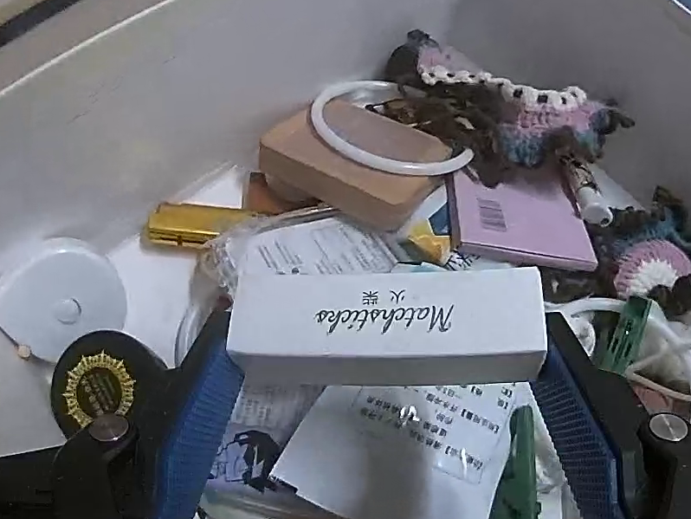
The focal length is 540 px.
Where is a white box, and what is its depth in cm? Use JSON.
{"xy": [400, 329], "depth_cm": 10.1}
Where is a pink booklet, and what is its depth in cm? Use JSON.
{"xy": [525, 219], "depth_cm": 23.6}
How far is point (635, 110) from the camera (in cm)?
26.1
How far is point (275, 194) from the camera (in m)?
0.249
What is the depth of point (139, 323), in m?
0.210
